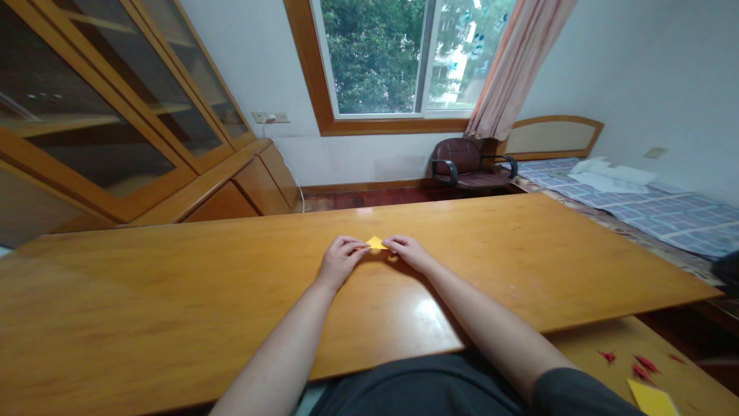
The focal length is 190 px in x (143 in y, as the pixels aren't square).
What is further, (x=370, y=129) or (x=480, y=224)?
(x=370, y=129)

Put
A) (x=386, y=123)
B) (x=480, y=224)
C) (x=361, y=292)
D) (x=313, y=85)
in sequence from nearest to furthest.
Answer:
(x=361, y=292) → (x=480, y=224) → (x=313, y=85) → (x=386, y=123)

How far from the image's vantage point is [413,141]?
1716 mm

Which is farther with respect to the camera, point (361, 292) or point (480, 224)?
point (480, 224)

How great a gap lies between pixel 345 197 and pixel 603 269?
1.825 m

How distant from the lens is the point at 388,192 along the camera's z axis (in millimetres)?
1991

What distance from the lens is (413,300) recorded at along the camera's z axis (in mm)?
372

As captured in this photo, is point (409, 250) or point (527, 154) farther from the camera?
point (527, 154)

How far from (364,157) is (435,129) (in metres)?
0.710

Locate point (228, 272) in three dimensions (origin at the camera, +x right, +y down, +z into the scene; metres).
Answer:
(-0.335, 0.206, 0.477)

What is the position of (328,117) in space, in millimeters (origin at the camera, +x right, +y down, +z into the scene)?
(-309, -923, 1493)

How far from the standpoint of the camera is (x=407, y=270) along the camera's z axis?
0.439 metres

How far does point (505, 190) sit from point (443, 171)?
811mm

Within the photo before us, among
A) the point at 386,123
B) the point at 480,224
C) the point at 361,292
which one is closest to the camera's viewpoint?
the point at 361,292

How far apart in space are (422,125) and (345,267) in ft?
5.664

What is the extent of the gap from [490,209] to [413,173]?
4.736 ft

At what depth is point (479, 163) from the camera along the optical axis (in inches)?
66.64

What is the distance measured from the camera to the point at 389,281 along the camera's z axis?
16.39 inches

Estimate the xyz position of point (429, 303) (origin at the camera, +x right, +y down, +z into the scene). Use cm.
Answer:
(12.3, 25.8, 36.6)

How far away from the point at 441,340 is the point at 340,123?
1734 mm

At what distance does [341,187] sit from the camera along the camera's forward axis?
6.767 ft

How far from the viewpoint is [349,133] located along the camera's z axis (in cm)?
159.2

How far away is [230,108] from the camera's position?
1.353 metres
